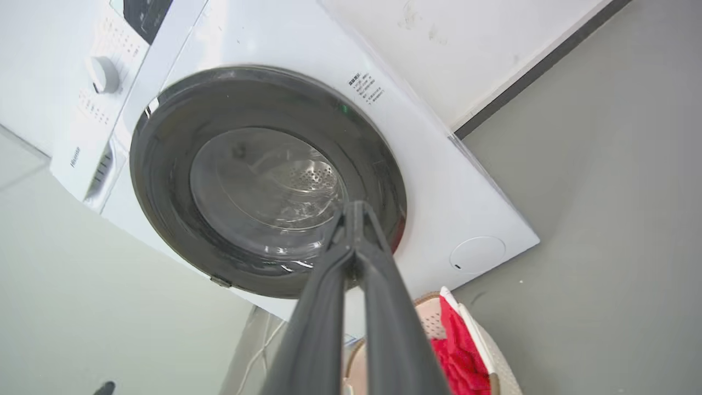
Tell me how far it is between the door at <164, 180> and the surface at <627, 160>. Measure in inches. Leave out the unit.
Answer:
35.4
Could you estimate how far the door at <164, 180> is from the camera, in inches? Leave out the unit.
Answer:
18.7
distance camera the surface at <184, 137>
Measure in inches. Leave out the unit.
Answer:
16.9
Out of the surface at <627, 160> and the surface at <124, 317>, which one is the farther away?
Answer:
surface at <124, 317>
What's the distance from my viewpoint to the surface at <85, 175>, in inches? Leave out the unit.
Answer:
20.4
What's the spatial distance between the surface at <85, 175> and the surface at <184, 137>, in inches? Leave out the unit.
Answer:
10.8
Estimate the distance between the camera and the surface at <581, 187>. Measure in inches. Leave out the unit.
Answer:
22.7
